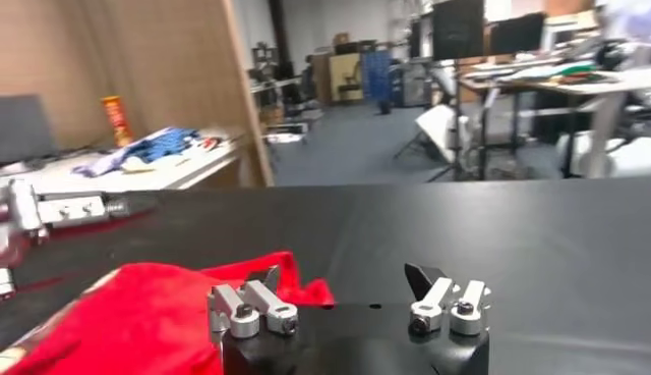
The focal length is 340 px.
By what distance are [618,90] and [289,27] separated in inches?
263.16

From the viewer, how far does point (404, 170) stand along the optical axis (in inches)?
118.07

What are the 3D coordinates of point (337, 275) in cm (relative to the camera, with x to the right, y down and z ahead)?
(1.0, 9.4, 38.1)

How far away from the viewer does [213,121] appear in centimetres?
153.8

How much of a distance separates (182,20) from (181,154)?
72.5 cm

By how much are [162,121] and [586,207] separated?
5.237 feet

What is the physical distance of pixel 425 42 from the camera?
106.72 inches

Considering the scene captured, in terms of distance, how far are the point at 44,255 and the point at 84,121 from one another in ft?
4.352

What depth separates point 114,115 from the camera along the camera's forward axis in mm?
1344

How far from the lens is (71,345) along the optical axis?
27.8cm

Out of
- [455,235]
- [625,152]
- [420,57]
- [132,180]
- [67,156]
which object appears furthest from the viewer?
[420,57]

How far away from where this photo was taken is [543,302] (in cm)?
30.0

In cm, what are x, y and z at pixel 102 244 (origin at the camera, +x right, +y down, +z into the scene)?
(-36.6, 8.3, 53.8)

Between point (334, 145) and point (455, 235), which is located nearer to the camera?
point (455, 235)

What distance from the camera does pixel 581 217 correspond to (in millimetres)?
418

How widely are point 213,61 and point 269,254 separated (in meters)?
1.266

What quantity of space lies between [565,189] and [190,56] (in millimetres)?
1457

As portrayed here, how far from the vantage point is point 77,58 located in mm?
1521

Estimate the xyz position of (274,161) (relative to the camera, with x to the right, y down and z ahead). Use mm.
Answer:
(-624, -362, 3883)

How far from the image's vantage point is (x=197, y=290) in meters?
0.325

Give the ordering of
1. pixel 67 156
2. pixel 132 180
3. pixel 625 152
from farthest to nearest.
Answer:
pixel 625 152, pixel 67 156, pixel 132 180

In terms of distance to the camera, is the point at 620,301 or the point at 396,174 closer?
the point at 620,301

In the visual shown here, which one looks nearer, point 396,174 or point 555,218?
point 555,218
